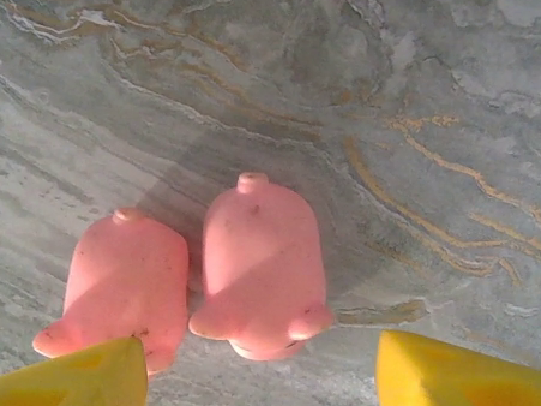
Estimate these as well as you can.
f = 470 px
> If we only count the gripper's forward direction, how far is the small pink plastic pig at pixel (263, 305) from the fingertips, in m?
0.016 meters
